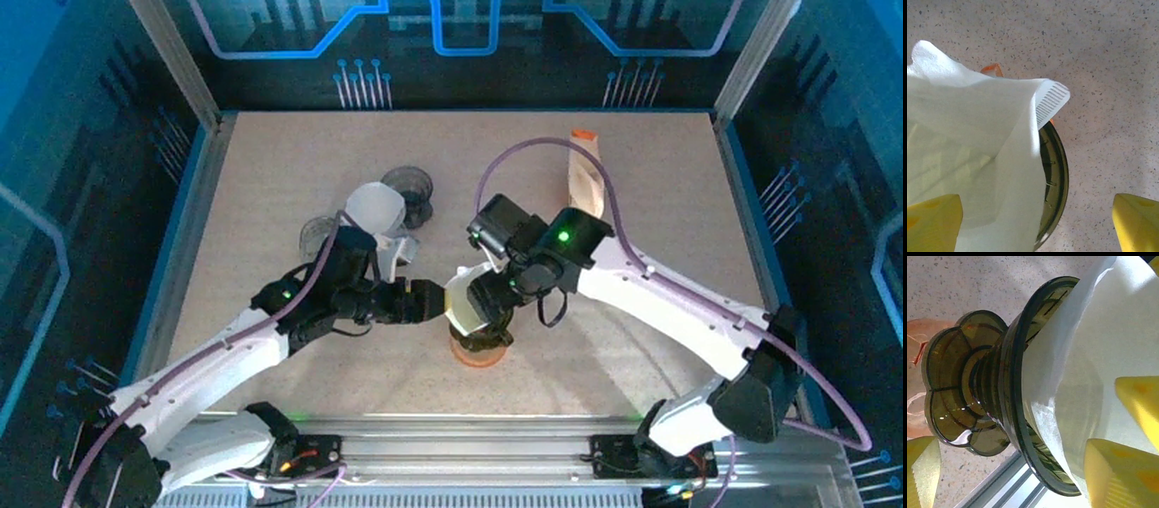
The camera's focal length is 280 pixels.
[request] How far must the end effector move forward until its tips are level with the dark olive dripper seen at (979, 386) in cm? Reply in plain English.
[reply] Along where the gripper points, the separation between its tips and the dark olive dripper seen at (979, 386) is 6.7 centimetres.
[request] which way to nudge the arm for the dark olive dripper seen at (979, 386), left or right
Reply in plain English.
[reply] With the gripper as reference, the dark olive dripper seen at (979, 386) sits to the left.
